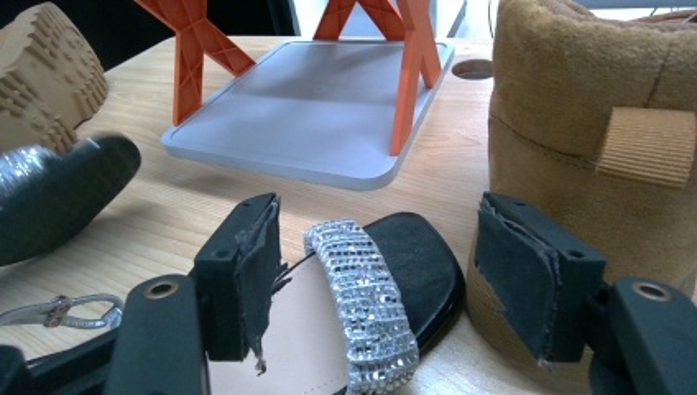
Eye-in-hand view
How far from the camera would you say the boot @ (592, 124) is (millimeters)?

102

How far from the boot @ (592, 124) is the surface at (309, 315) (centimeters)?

14.5

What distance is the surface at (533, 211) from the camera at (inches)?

3.4

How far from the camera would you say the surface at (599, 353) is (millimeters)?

66

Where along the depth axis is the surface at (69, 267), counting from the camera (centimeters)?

25.8

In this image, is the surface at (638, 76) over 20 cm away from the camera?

No.

